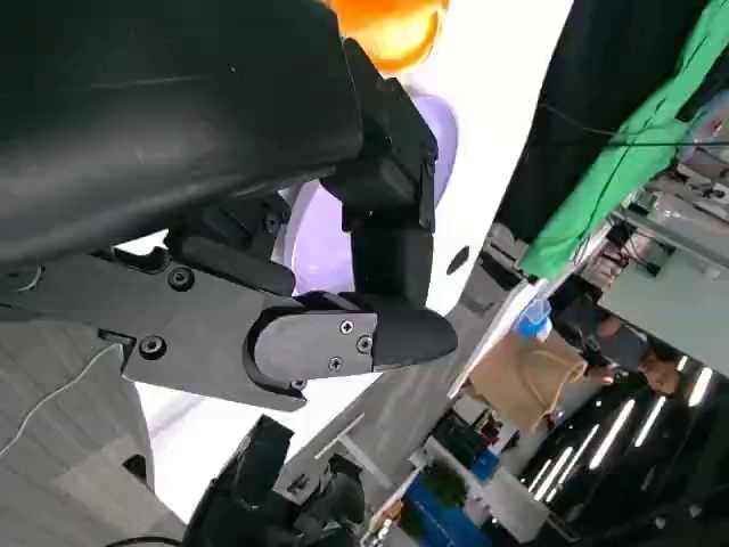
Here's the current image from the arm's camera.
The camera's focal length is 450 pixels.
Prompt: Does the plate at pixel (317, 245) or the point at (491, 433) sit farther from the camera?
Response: point at (491, 433)

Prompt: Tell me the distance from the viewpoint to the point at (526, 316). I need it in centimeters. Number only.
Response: 125.2

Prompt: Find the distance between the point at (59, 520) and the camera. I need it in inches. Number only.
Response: 58.7

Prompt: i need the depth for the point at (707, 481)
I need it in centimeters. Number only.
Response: 361.6

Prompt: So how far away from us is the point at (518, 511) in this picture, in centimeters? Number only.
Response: 526.9

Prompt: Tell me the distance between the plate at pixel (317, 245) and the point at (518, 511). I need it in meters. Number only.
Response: 5.937

